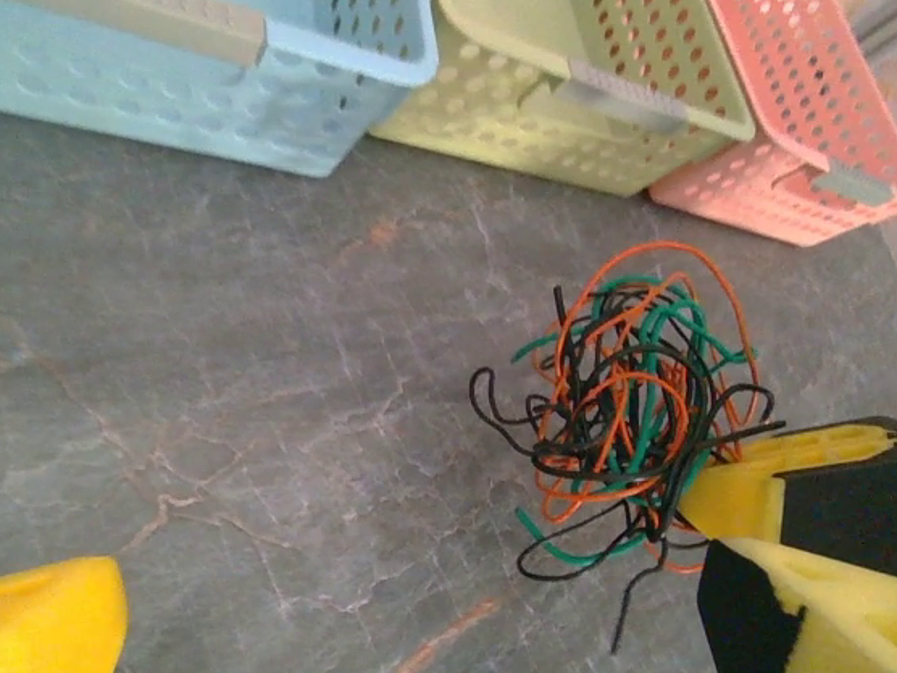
[request] Looking down the gripper's axis, how far ahead of the tips is the blue basket located at (260, 55), in m? Digits only.
[reply] 0.143
[request] Looking down the gripper's axis, how far ahead of the tips is the yellow-green basket located at (588, 75), in m? Digits only.
[reply] 0.225
[request] Looking down the gripper's axis, how far ahead of the tips is the pink basket located at (826, 168), in m? Digits only.
[reply] 0.307
[request] In the left-right direction, how far is the yellow-green basket located at (588, 75) from the fingers, in m?
[reply] 0.075 right
